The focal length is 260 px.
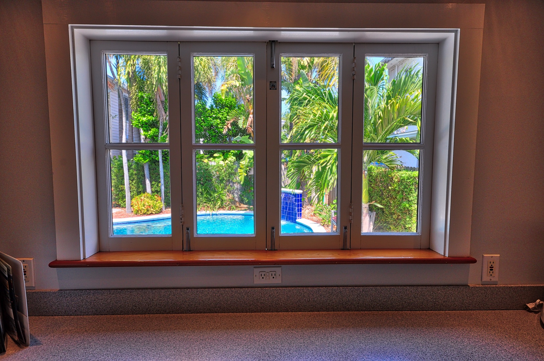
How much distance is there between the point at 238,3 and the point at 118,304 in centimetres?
143

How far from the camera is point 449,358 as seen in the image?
0.93 meters

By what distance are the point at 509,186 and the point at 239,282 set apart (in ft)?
4.34

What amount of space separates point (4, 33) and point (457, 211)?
2135 mm

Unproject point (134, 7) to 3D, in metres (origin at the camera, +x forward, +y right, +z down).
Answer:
(1.11, -0.58, -0.73)

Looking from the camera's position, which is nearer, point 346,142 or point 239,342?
point 239,342

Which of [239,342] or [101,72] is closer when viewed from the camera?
[239,342]

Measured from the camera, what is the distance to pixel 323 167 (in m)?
1.34

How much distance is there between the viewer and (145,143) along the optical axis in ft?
4.25

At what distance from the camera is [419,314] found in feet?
3.94

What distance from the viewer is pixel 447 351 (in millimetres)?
964

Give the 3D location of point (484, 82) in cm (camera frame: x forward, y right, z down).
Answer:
(118, 95, -44)

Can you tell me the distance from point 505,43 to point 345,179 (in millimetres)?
916

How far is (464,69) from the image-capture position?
1.17 m

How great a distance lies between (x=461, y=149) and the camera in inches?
47.1

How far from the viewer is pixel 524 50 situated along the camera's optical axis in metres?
1.17

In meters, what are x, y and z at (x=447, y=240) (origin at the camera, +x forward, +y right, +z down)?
(1.24, 0.82, 0.28)

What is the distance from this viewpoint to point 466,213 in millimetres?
1218

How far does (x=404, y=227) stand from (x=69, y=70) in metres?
1.73

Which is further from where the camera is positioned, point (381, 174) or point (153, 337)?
point (381, 174)

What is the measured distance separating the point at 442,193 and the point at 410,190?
0.14 metres
